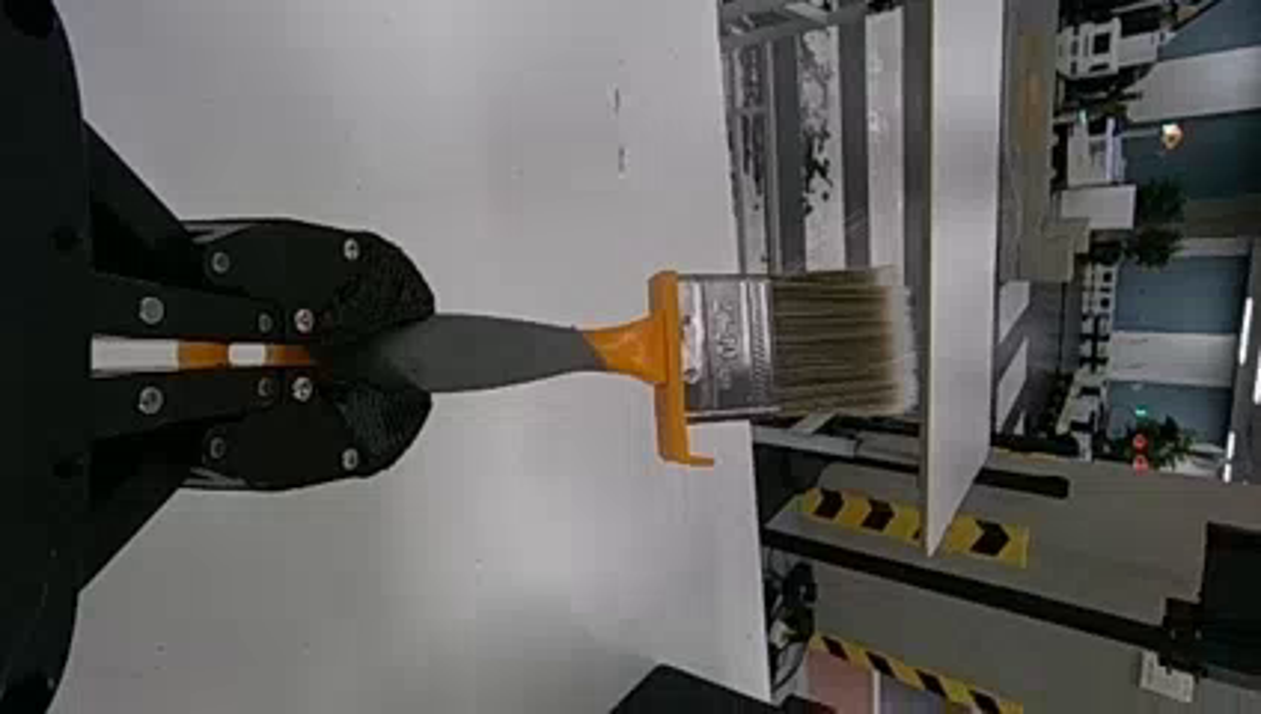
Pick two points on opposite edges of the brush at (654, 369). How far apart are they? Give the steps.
Actual size ~ 17.8 cm
Endpoints: (367, 377), (914, 362)
Size in the image = sqrt((914 - 367)**2 + (377 - 362)**2) = 547 px
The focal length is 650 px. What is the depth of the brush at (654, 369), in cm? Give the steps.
Distance from the camera = focal length * actual size / size in the image = 650 * 17.8 / 547 = 21.2 cm
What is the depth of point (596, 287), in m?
0.411
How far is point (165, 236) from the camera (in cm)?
12.3
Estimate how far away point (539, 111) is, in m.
0.363
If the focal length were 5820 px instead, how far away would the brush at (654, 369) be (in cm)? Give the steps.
Distance from the camera = focal length * actual size / size in the image = 5820 * 17.8 / 547 = 189.4 cm
